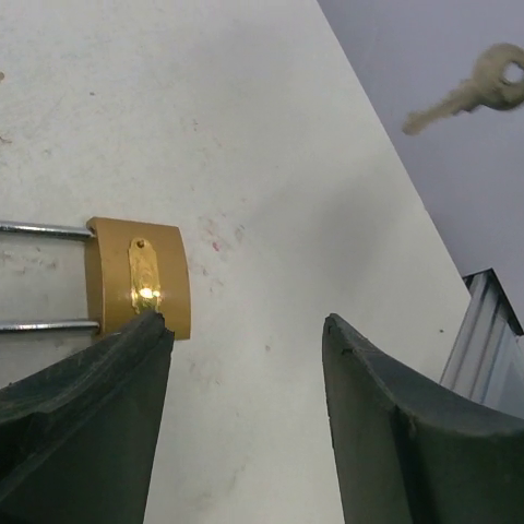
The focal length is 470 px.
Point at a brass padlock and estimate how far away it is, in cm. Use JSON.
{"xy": [133, 250], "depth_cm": 21.3}
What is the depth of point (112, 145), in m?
0.238
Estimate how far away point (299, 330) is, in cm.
30.0
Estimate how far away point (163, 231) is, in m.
0.229
